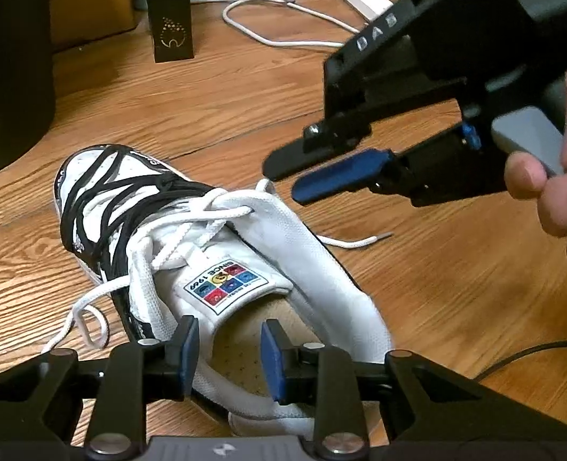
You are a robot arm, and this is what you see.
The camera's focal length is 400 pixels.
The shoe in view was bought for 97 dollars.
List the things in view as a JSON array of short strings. ["white and black shoe", "shoelaces", "wooden surface", "black gripper parts", "human fingers", "white cable", "black cable"]
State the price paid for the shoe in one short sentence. The shoe was bought for 97 dollars.
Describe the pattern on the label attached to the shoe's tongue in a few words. Grid of red and blue squares
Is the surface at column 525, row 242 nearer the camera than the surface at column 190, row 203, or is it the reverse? The surface at column 190, row 203
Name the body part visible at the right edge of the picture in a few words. Part of a human hand
